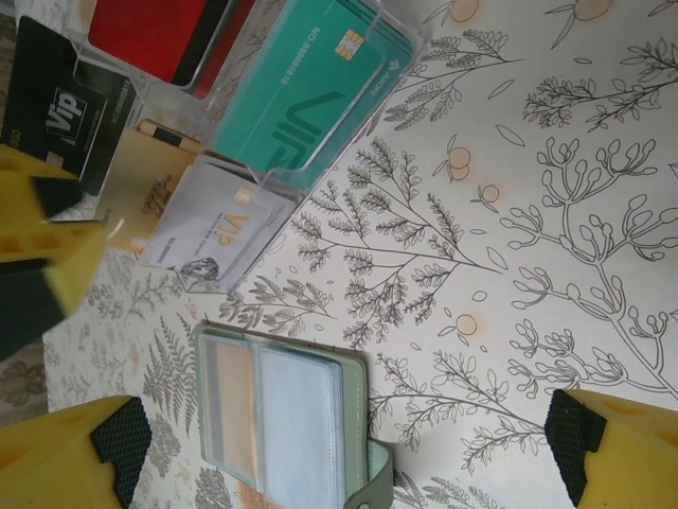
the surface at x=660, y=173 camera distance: 12.9 cm
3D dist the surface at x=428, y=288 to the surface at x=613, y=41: 11.1 cm
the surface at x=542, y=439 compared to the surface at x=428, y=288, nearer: the surface at x=542, y=439
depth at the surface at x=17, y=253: 15.9 cm
